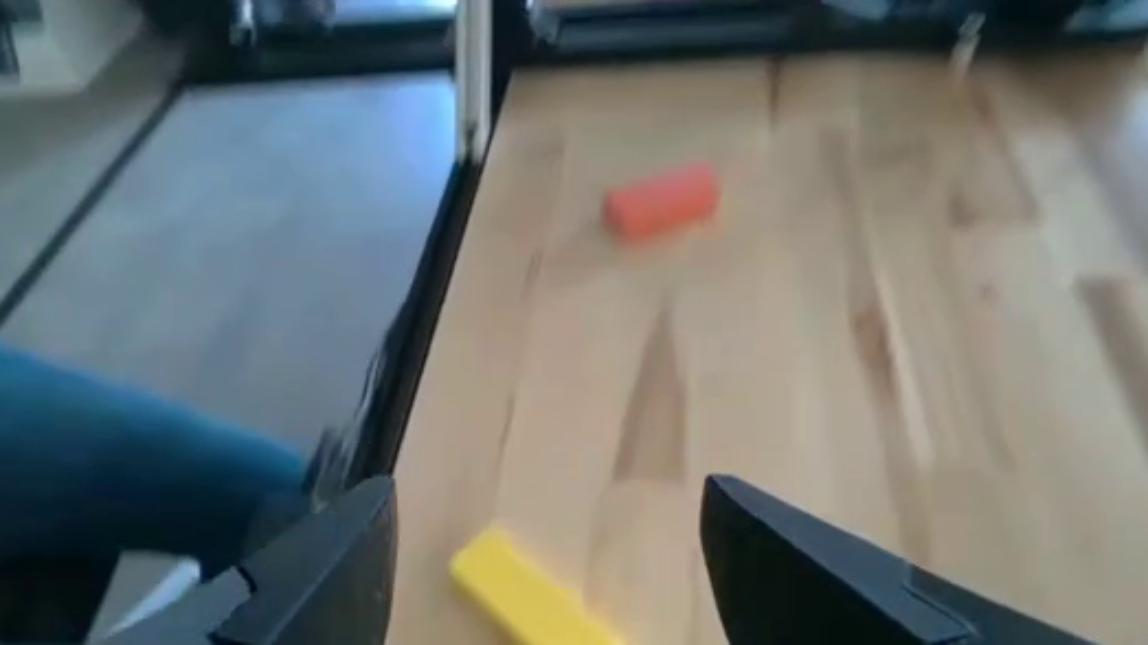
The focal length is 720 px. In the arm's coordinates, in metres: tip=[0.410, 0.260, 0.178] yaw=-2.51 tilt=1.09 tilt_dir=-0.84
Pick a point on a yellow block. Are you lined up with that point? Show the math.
Yellow block: at (536, 613)
Spot straight below the gripper: below the image
Error right in the image: about -0.023 m
Error up in the image: about 0.054 m
Image right, in the arm's axes = (cos(yaw), sin(yaw)) = (cos(-2.51), sin(-2.51)) = (-0.807, -0.590)
Image up, in the arm's axes = (-sin(yaw), cos(yaw)) = (0.590, -0.807)
Move = error right * image right + error up * image up = -0.023 * (-0.807, -0.590) + 0.054 * (0.590, -0.807) = (0.050, -0.030) m
Target = tip + move = (0.410, 0.260) + (0.050, -0.030) = (0.460, 0.230) m
Length of the move = sqrt(0.050^2 + (-0.030)^2) = 0.058 m
Lined up (within 0.02 m)? 0.058 >= 0.02, so no
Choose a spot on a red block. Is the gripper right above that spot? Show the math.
Red block: at (659, 202)
Spot straight below the gripper: below the image
Error right in the image: about 0.057 m
Error up in the image: about 0.295 m
Image right, in the arm's axes = (cos(yaw), sin(yaw)) = (cos(-2.51), sin(-2.51)) = (-0.807, -0.590)
Image up, in the arm's axes = (-sin(yaw), cos(yaw)) = (0.590, -0.807)
Move = error right * image right + error up * image up = 0.057 * (-0.807, -0.590) + 0.295 * (0.590, -0.807) = (0.128, -0.272) m
Target = tip + move = (0.410, 0.260) + (0.128, -0.272) = (0.538, -0.012) m
Length of the move = sqrt(0.128^2 + (-0.272)^2) = 0.301 m
Lined up (within 0.02 m)? 0.301 >= 0.02, so no
